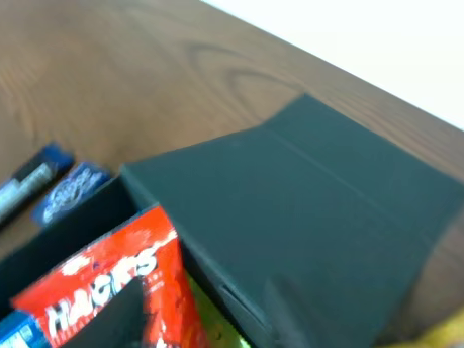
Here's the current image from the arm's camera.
For this image, determine the depth of the red packet @ (x=133, y=252). Measure in inches.
Answer: 8.6
How far does the TCP still need to travel forward to reach the level of the blue packet @ (x=87, y=177) (inches)?
Answer: 8.9
How far should you strafe to line up with the blue packet @ (x=87, y=177) (inches)? Use signs: + is right.
Answer: -4.7
Align with the red packet @ (x=133, y=252): left or right?
Answer: left
